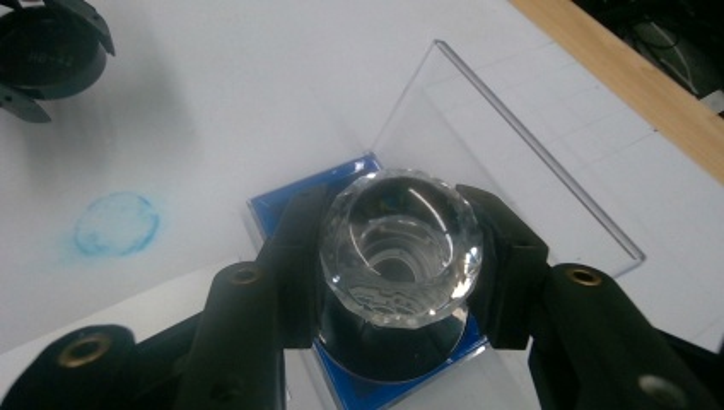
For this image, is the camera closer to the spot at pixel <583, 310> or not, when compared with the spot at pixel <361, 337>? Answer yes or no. Yes.
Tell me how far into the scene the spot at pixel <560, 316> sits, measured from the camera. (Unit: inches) 2.5
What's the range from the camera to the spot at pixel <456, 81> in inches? 7.4
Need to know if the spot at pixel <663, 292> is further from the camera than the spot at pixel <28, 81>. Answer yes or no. Yes.
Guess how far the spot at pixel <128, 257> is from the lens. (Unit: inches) 8.5
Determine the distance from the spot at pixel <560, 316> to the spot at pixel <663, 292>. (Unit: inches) 9.0
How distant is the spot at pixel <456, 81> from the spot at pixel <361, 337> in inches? 5.7
